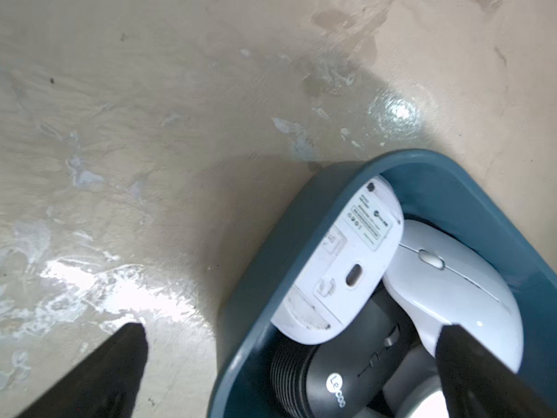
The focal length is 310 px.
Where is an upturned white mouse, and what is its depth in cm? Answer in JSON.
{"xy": [345, 259], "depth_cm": 16.2}
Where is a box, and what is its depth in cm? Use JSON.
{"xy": [555, 291], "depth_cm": 18.0}
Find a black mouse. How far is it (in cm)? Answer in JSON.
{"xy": [341, 377], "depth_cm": 17.0}
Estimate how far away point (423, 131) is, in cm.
21.2
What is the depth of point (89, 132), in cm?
14.4
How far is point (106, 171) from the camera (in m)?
0.148
